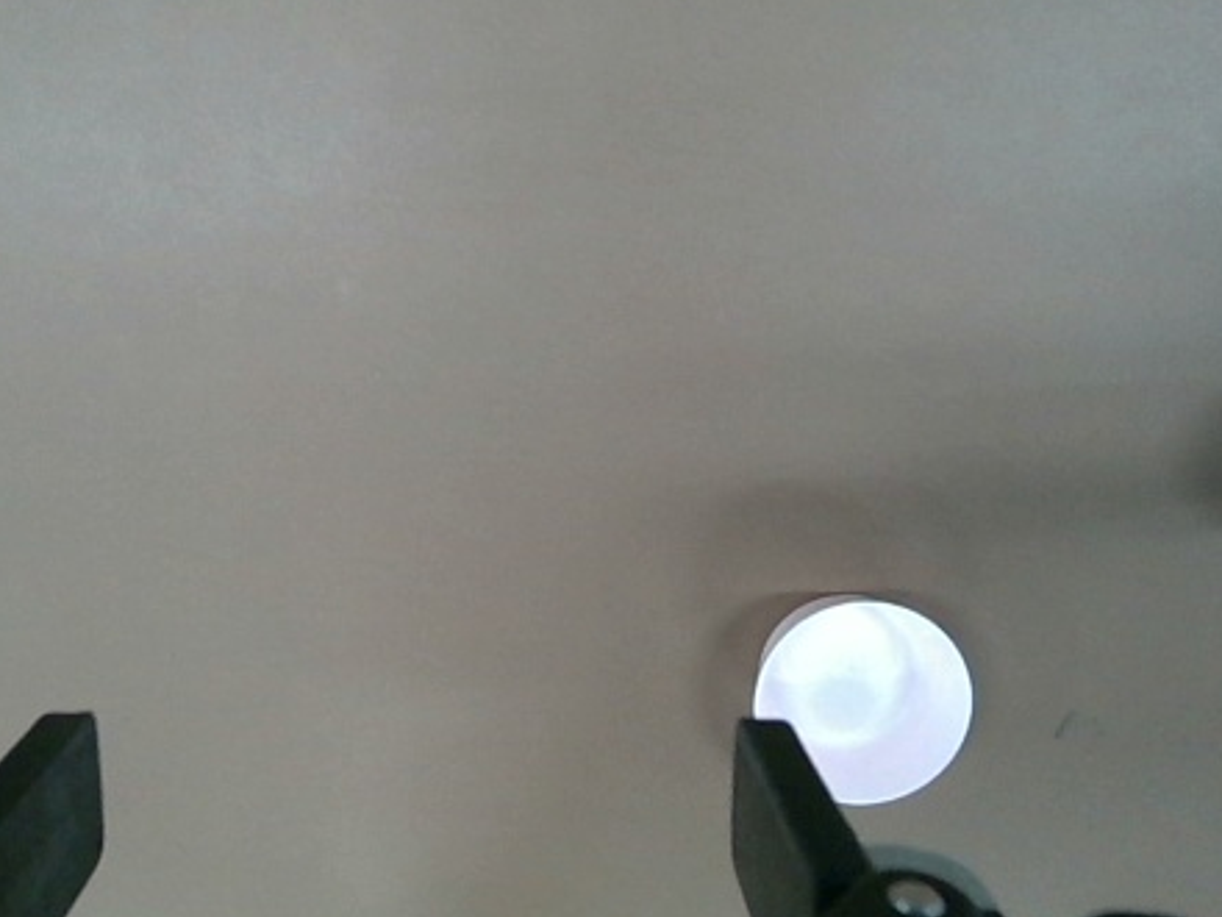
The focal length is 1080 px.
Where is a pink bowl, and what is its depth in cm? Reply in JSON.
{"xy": [862, 696], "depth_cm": 63.5}
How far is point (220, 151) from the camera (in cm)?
61.4
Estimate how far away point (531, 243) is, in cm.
61.2
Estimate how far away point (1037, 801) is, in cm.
64.5
